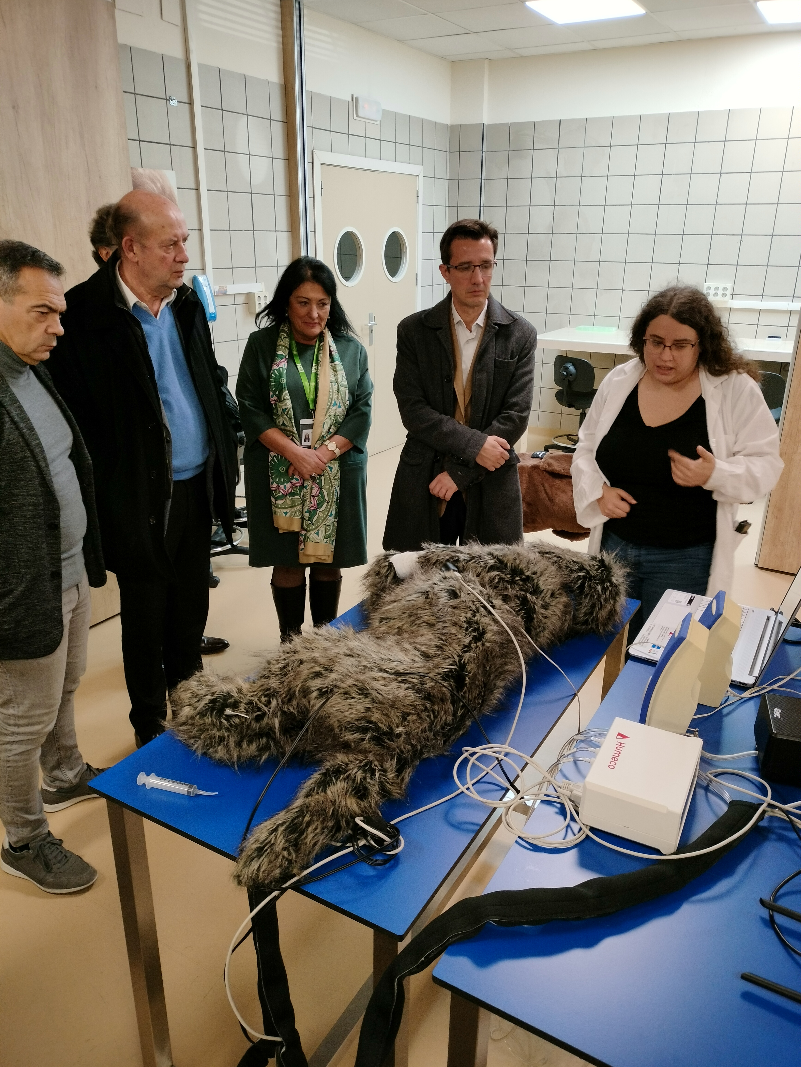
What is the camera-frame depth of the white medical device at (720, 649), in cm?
139.5
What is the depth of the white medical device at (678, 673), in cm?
128.6
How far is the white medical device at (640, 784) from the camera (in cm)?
108.1
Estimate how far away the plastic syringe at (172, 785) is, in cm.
121.5
